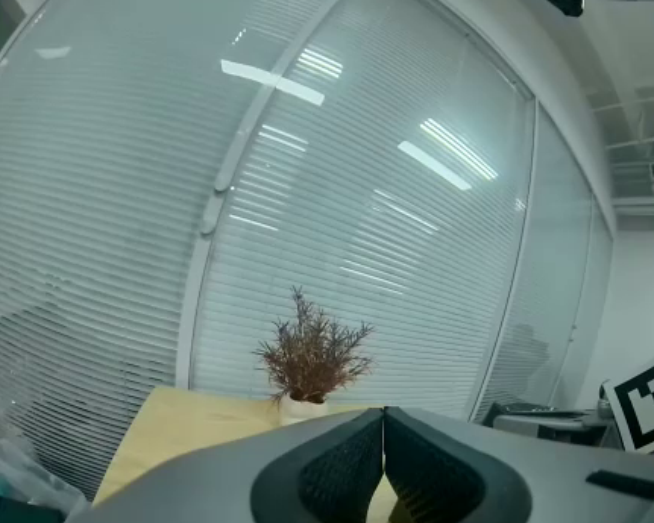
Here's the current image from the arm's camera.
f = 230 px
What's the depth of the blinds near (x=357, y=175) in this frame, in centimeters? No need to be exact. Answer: 63
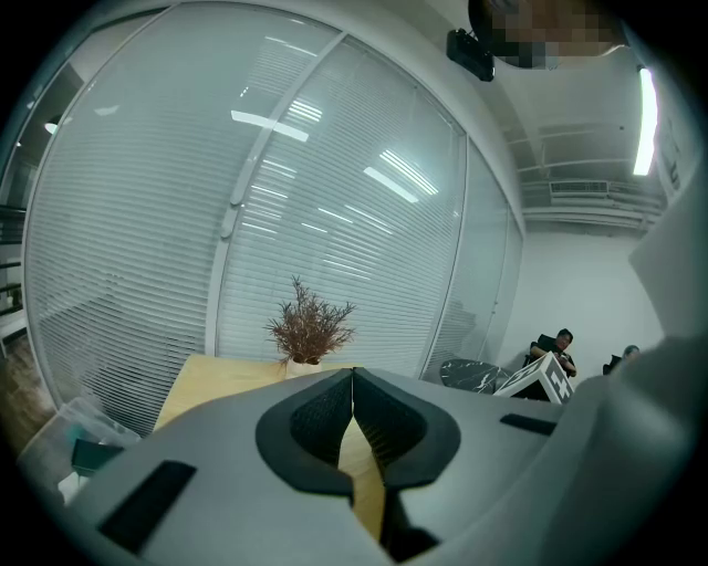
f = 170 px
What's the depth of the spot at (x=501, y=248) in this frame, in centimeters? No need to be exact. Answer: 144
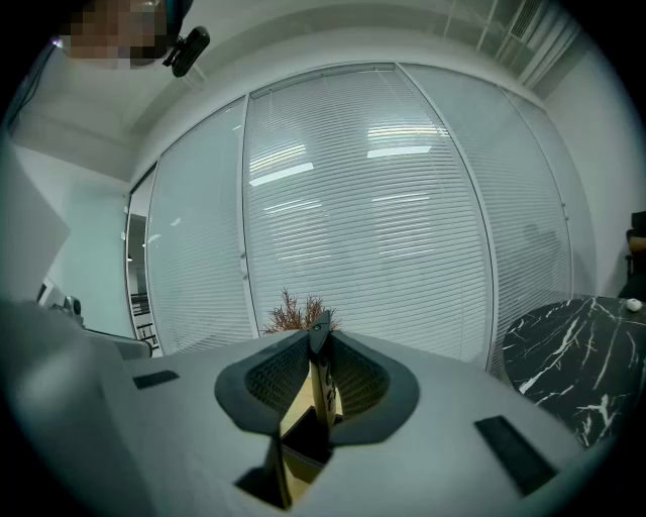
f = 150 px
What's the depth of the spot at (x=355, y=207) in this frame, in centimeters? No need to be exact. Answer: 60
